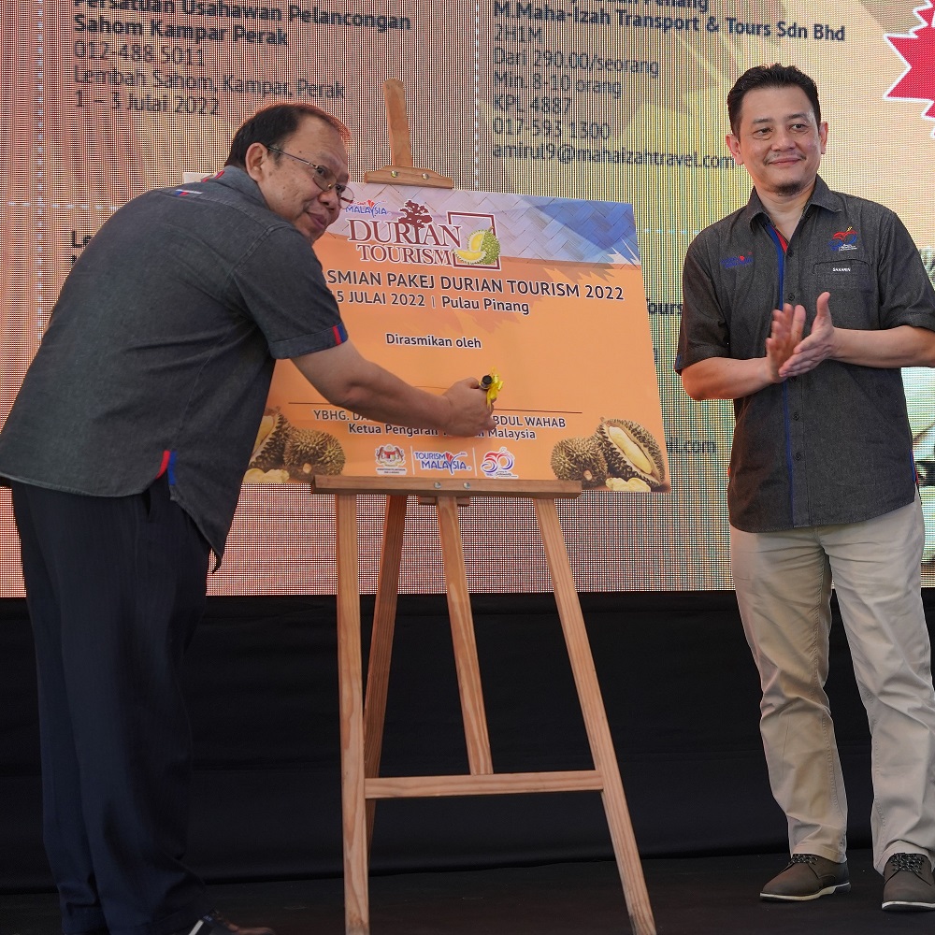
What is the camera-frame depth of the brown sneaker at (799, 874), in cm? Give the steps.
Edges: (763, 887), (850, 887)
Actual span parallel to the image plane ~ 17.5 cm
Span in the image = 850 - 763 = 87 px
Focal length ~ 3190 px
Distance = focal length * actual span / span in the image = 3190 * 17.5 / 87 = 641.7 cm
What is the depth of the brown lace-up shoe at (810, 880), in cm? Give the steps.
Edges: (762, 889), (850, 889)
Actual span parallel to the image plane ~ 17.7 cm
Span in the image = 850 - 762 = 88 px
Distance = focal length * actual span / span in the image = 3190 * 17.7 / 88 = 641.6 cm
